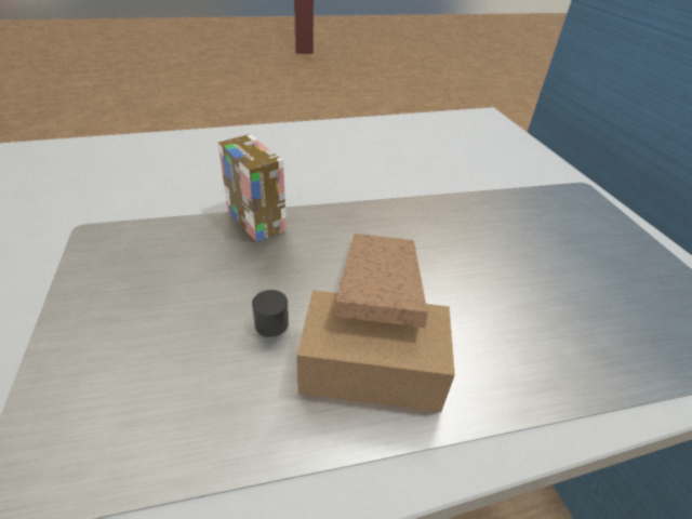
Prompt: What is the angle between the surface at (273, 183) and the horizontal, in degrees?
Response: about 90 deg

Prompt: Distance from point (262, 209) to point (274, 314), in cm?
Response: about 14.6 cm

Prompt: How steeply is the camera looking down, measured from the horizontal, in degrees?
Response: about 41 deg

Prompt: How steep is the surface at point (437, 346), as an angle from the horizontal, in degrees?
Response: about 0 deg

